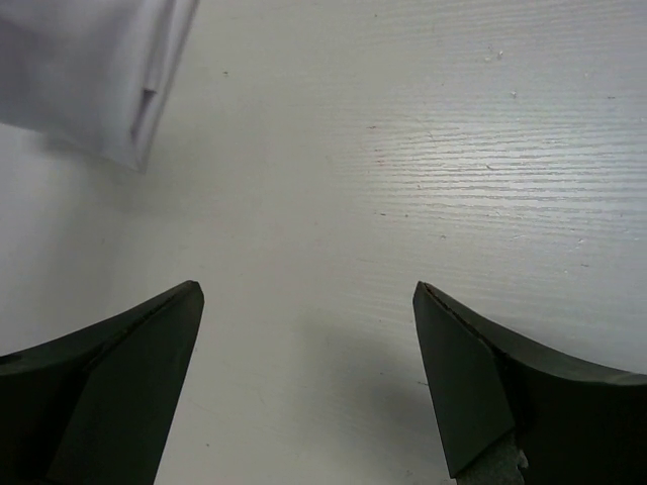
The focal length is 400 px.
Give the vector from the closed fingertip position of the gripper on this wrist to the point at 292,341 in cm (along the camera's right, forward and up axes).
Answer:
(-1.4, 10.5, -4.3)

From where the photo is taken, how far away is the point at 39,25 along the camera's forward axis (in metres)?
0.298

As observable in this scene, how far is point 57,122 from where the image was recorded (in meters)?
0.328

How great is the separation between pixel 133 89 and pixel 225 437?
10.74 inches

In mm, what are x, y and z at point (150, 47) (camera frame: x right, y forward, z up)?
(-138, 310, 159)

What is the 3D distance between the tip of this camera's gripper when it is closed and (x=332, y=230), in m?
0.099

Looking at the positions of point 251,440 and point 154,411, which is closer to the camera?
point 154,411

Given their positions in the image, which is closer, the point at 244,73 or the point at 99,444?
the point at 99,444

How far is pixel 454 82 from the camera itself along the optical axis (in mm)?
211

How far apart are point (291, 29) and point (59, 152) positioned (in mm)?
281

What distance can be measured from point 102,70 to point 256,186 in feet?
0.544

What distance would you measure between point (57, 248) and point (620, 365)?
0.454 m

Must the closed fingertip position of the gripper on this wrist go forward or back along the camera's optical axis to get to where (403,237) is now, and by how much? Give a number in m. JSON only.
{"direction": "forward", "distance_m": 0.072}

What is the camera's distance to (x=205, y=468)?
28.8 centimetres

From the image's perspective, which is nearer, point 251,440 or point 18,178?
point 251,440

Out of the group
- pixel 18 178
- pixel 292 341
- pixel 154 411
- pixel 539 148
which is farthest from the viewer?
pixel 18 178

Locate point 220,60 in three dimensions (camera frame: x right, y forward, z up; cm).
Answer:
(-7.6, 29.1, 14.0)

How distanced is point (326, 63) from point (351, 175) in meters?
0.075

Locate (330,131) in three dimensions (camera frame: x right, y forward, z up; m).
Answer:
(0.004, 0.246, 0.073)

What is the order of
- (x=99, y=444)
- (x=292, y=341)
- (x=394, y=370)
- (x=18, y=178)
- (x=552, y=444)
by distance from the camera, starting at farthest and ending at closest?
(x=18, y=178)
(x=292, y=341)
(x=394, y=370)
(x=99, y=444)
(x=552, y=444)

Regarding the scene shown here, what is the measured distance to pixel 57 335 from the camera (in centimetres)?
38.4

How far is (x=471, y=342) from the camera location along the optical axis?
9.4 centimetres

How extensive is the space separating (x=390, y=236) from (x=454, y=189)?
0.043 m

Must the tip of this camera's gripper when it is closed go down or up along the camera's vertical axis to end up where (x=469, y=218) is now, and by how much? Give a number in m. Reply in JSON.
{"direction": "up", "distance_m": 0.032}

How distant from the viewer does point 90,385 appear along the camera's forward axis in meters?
0.079

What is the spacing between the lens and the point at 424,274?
21.6 centimetres

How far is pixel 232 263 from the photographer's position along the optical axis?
281 millimetres
